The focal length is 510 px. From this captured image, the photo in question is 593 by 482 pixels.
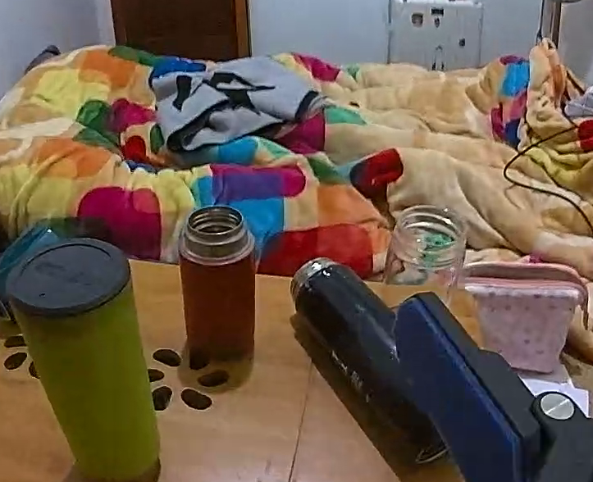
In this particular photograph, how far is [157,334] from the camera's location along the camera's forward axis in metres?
0.460

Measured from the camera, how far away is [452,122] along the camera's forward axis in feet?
3.472

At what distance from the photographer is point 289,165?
0.831m

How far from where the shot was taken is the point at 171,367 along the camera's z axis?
0.426 m

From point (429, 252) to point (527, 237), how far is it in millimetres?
423

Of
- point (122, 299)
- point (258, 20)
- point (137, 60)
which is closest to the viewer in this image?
point (122, 299)

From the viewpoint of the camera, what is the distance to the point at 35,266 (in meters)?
0.238

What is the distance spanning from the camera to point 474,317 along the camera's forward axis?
0.497m

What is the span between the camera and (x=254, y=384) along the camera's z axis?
1.367ft

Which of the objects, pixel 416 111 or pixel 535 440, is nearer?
pixel 535 440

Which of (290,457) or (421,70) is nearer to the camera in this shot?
(290,457)

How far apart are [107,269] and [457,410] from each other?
0.640 ft

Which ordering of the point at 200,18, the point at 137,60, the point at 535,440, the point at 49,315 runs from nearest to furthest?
1. the point at 535,440
2. the point at 49,315
3. the point at 137,60
4. the point at 200,18

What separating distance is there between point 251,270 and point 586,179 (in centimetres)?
67.9

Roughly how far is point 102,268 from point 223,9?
9.241ft

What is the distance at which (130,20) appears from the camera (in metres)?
2.772

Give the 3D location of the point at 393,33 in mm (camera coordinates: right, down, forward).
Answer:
(392, -756, 1779)

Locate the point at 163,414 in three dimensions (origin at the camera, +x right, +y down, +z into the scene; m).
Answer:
(-0.099, 0.142, 0.381)

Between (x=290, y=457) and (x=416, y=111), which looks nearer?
(x=290, y=457)

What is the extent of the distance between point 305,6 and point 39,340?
223.1cm

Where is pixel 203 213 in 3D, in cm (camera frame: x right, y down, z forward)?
(-7.4, -2.2, 39.8)

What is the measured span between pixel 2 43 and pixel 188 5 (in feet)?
4.020

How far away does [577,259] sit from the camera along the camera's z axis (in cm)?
71.8
